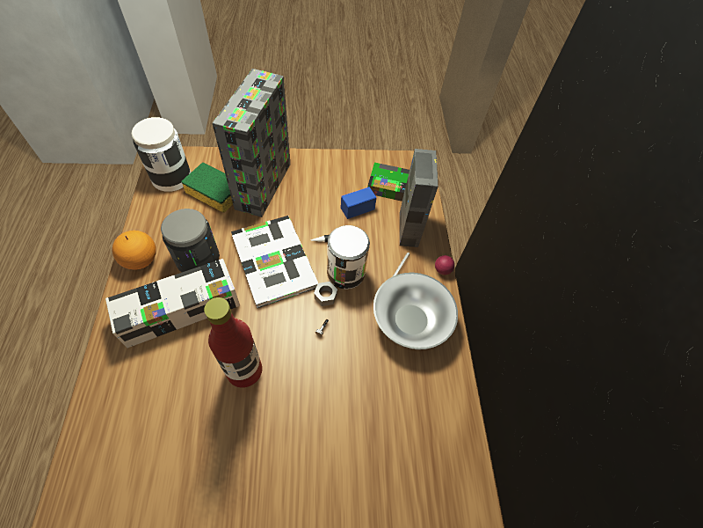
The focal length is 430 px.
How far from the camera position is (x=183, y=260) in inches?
30.46

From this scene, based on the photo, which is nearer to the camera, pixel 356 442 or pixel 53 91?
pixel 356 442

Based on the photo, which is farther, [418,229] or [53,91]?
[53,91]

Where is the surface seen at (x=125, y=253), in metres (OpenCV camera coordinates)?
(-0.404, -0.018, 0.775)

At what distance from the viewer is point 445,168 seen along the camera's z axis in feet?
6.74

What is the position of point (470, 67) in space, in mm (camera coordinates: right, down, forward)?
(507, -836, 1848)

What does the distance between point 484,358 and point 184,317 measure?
2.824ft

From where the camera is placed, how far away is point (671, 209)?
585 millimetres

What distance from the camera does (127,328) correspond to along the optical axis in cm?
69.8

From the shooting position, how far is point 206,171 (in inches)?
36.40

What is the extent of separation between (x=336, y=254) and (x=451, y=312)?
232mm

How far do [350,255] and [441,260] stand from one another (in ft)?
0.66

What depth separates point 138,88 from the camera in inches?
78.89

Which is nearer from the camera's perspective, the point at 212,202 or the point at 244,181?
the point at 244,181

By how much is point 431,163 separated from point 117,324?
59.0cm

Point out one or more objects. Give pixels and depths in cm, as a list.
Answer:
- box (254, 141): 76.2 cm
- nut (328, 288): 81.6 cm
- block (358, 202): 89.4 cm

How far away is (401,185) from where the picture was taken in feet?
3.10

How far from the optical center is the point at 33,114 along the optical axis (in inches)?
67.28
